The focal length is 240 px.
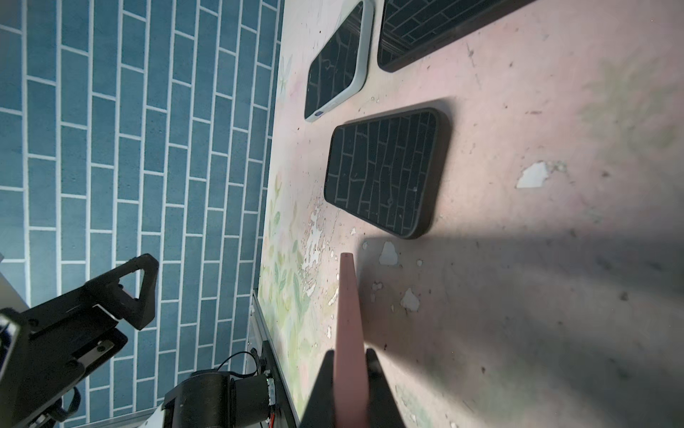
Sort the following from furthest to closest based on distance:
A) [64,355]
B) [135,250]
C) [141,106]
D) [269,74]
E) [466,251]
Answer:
[269,74] > [135,250] > [141,106] > [64,355] > [466,251]

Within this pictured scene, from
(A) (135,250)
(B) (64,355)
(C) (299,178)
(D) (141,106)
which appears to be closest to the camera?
(B) (64,355)

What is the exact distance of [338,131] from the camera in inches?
9.59

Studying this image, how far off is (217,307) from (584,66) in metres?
0.743

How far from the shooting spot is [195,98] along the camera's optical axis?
538mm

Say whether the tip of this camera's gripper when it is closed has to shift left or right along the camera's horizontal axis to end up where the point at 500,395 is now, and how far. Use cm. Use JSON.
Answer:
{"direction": "right", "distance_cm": 6.9}

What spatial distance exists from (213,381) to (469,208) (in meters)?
0.405

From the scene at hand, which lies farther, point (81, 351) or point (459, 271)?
point (81, 351)

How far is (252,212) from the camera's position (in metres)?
0.637

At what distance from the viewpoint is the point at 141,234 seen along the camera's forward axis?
53.0cm

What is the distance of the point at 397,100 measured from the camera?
7.16 inches

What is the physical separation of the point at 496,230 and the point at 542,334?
42 mm

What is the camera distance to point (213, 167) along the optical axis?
57.6cm

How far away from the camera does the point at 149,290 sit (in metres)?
0.221

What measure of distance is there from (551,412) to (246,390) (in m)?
0.404

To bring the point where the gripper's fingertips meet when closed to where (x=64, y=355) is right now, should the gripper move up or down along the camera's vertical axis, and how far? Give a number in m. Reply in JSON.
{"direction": "down", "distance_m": 0.048}

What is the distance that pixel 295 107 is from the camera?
1.379 ft

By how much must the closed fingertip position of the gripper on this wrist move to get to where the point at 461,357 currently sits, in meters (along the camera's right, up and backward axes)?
(0.060, -0.014, -0.030)

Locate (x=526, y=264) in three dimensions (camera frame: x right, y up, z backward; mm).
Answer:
(75, -16, -102)

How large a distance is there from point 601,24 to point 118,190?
703mm

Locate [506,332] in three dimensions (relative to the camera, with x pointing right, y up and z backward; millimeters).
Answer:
(70, -45, -107)

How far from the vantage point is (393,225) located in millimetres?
161

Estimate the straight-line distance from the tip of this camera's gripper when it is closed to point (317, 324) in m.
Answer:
0.201

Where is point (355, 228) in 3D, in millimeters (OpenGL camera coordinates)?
(7, -4, -223)

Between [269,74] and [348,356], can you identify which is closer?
[348,356]

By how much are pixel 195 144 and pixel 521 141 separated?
631mm

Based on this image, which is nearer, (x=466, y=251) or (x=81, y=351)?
(x=466, y=251)
